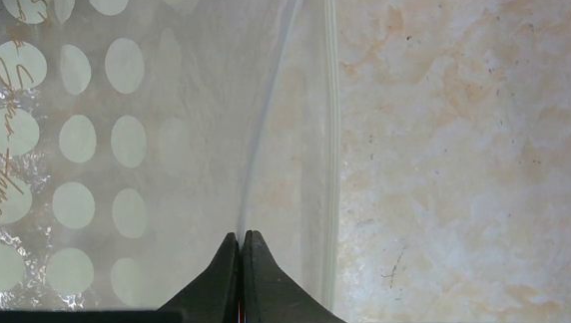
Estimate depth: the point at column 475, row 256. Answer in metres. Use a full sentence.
The distance between the lens and the point at column 475, row 256 is 0.349 m.
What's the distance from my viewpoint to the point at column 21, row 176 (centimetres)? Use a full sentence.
The distance between the lens and the point at column 21, row 176 is 27.3 cm.
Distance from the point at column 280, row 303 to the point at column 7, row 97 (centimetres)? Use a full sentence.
The point at column 280, row 303 lies at a distance from the point at column 7, row 97 of about 27.1 cm.
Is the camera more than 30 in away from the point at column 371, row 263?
No
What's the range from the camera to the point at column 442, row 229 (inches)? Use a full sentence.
Measured from the camera, the point at column 442, row 229 is 13.5 in away.
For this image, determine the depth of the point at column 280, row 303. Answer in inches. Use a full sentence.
From where the picture was taken, the point at column 280, row 303 is about 3.4 in away.
